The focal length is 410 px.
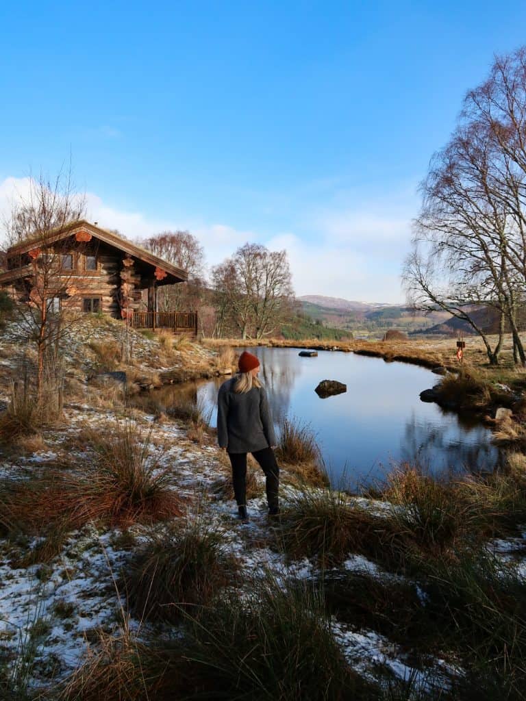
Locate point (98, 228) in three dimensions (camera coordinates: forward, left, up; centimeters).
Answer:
(1972, 786, 584)

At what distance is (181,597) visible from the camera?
276cm

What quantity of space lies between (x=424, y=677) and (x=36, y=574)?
9.16 feet

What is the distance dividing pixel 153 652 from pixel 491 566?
232 centimetres

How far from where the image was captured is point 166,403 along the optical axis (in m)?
12.3

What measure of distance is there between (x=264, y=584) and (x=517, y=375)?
15016mm

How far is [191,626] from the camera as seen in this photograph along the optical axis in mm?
2418

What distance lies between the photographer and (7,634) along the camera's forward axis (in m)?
2.53

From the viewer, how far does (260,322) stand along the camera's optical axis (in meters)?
46.2

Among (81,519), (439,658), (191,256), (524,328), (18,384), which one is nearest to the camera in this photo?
(439,658)

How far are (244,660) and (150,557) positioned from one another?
1.31m

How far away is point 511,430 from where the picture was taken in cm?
954

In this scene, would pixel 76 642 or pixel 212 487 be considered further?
pixel 212 487

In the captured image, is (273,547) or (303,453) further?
(303,453)

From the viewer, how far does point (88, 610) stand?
2797mm

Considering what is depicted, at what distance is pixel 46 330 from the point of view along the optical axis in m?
8.86

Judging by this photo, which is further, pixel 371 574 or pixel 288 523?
pixel 288 523

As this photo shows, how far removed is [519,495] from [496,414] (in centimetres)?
705

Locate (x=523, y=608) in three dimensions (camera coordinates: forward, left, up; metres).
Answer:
(2.53, -1.59, -1.58)

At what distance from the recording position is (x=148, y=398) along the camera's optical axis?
13.1 meters

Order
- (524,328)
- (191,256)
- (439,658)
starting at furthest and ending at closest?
1. (191,256)
2. (524,328)
3. (439,658)

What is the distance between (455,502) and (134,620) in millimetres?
3325

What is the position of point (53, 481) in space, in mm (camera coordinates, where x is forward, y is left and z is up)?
(4387, 2222, -1393)
